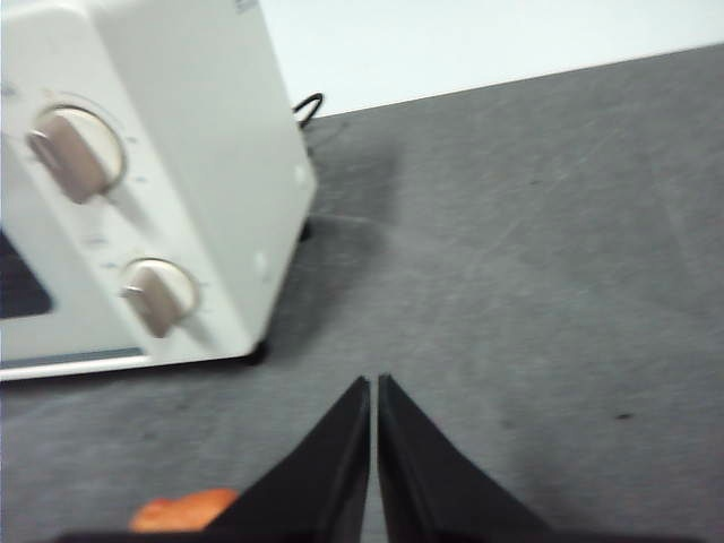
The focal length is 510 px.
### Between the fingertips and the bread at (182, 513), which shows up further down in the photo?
the bread at (182, 513)

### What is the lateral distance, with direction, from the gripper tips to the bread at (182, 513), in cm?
8 centimetres to the left

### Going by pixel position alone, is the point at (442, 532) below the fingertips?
yes

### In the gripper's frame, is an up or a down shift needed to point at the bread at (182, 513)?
down

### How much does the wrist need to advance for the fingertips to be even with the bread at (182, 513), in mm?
51 millimetres

